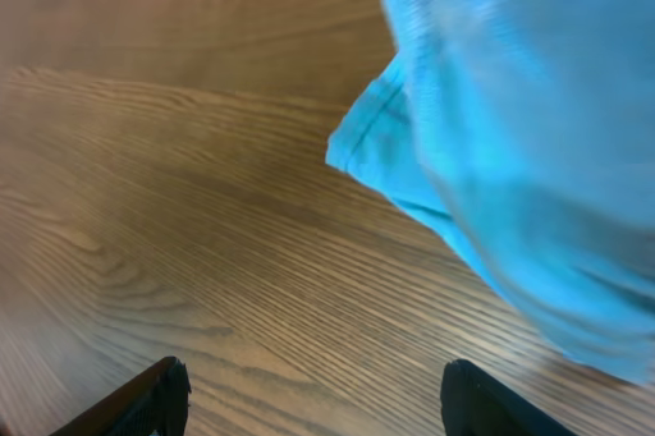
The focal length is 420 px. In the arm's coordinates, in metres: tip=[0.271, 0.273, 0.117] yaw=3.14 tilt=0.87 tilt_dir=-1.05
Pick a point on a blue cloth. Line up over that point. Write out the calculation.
Blue cloth: pixel (580, 242)
Spot straight below the gripper: (448, 367)
Offset right in the picture ≈ 0.062 m
Offset up in the picture ≈ 0.051 m
Picture right, in the arm's axes = (cos(yaw), sin(yaw)) = (cos(3.14), sin(3.14)) = (-1.000, 0.002)
Picture up, in the arm's axes = (-sin(yaw), cos(yaw)) = (-0.002, -1.000)
Move = offset right × picture right + offset up × picture up = 0.062 × (-1.000, 0.002) + 0.051 × (-0.002, -1.000) = (-0.062, -0.051) m
New position = tip + move = (0.271, 0.273) + (-0.062, -0.051) = (0.209, 0.222) m
Distance to move = √((-0.062)² + (-0.051)²) = 0.080 m
Already lined up (within 0.02 m)? 0.080 ≥ 0.02, so no
